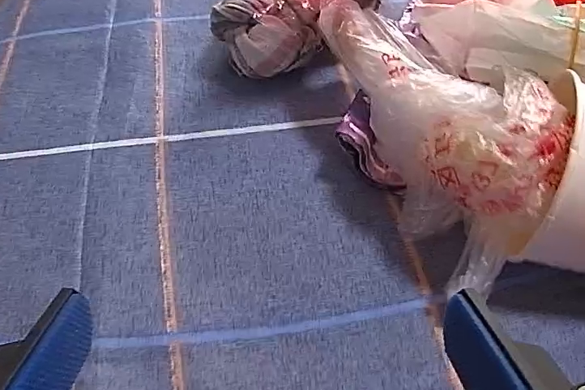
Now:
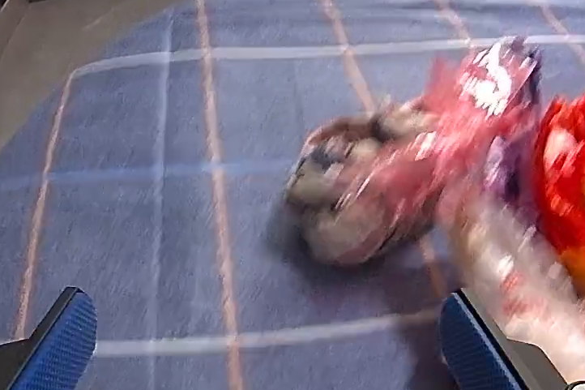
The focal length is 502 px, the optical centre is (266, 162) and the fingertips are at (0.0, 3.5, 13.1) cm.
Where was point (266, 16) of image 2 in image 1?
out of view
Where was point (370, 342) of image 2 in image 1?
[285, 137]
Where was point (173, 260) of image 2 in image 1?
[115, 85]
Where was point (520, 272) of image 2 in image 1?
[402, 49]
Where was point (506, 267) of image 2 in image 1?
[383, 48]
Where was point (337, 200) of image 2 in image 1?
[251, 17]
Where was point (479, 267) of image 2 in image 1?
[364, 45]
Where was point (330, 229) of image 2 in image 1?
[246, 40]
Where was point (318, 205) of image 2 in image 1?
[236, 22]
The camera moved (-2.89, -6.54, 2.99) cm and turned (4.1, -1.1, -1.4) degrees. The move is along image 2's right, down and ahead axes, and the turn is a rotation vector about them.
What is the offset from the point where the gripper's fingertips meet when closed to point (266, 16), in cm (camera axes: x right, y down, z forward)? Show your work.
Match in image 1: out of view, so can't triangulate
Depth by eye ≈ 33.5 cm
Right of the camera ≈ 0.0 cm
Down from the camera ≈ -10.1 cm
From the fingertips = (right, down, depth) − fingertips = (0.0, -10.1, 33.5) − (0.0, 3.5, 13.1) = (0.0, -13.6, 20.4) cm
Would the fingertips close on that exact spot? no
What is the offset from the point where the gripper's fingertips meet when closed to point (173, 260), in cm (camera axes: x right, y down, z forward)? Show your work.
Match in image 1: (115, 85)
Lens distortion: small
With the camera's turn undone = (115, 85) rotated by (-4.1, 1.1, 1.4) degrees = (128, 118)
Parallax in y = 118 − 260 = -142 px
Pixels from centre = 118 − 162 = -44 px
Depth = (focal length × move down − pixels from centre × move ahead) ÷ parallax = (502 × (-6.54) − (-44) × 2.99) ÷ (-142) = (-3283.08 − (-131.56)) ÷ (-142) = -3151.52 ÷ (-142) = 22.2 cm
Right of the camera = (x − centre x) × depth ÷ focal length = (173 − 266) × 22.2 ÷ 502 = -4.1 cm
Down from the camera = (y − centre y) × depth ÷ focal length = (260 − 162) × 22.2 ÷ 502 = 4.3 cm
From the fingertips = (right, down, depth) − fingertips = (-4.1, 4.3, 22.2) − (0.0, 3.5, 13.1) = (-4.1, 0.8, 9.1) cm
Would the fingertips close on that exact spot? no
